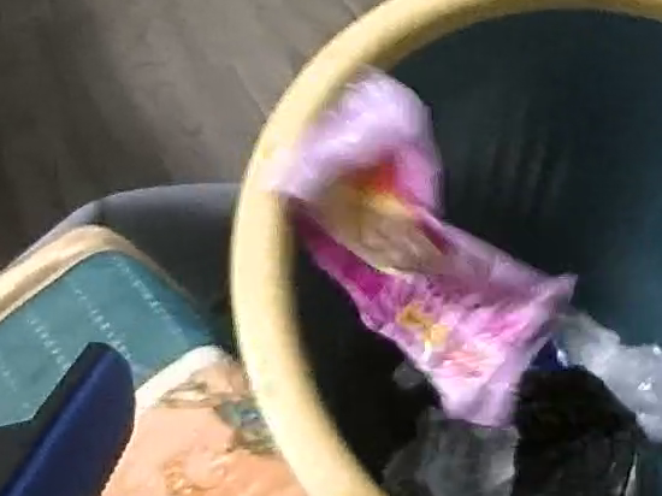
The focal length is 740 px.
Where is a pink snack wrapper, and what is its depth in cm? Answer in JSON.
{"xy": [471, 314], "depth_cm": 24.7}
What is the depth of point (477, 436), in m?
0.346
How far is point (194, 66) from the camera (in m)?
0.592
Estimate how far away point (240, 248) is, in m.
0.209
